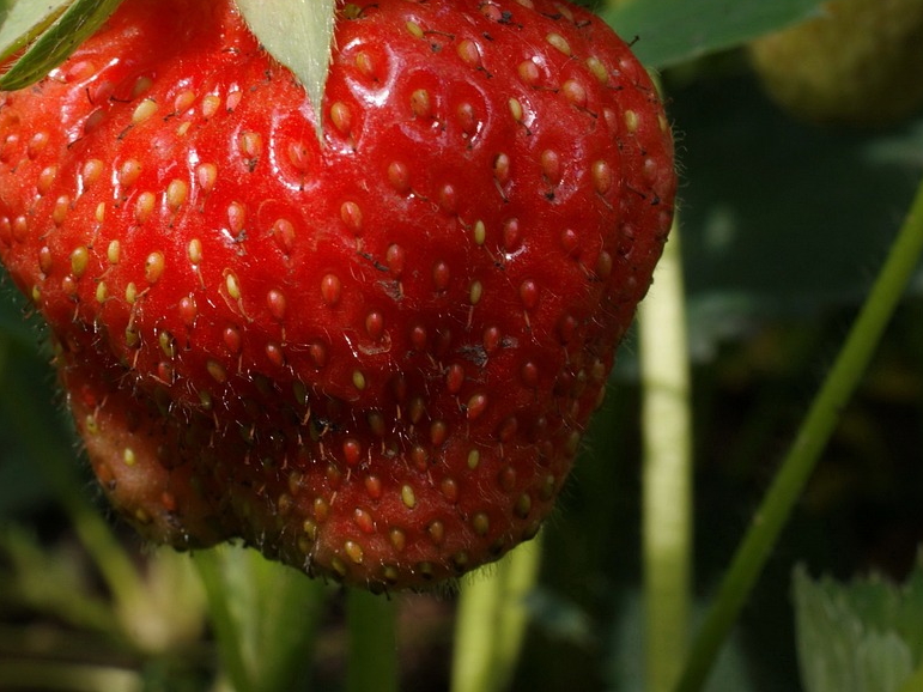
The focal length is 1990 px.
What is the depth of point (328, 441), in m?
0.107
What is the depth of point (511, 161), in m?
0.102
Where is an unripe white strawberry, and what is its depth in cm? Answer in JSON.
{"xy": [867, 22], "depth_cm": 16.3}
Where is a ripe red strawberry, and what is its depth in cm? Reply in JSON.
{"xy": [336, 254], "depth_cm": 10.0}
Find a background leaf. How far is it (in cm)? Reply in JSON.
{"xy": [732, 7], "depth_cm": 13.0}
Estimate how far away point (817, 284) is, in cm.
16.5
